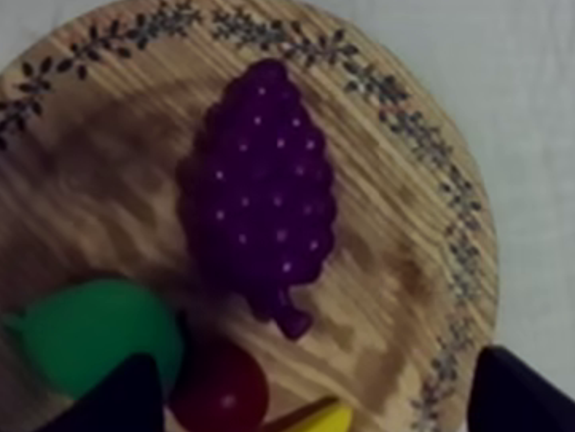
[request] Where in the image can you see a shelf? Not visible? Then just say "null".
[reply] null
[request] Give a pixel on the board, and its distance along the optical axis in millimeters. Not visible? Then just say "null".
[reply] (405, 284), 344 mm
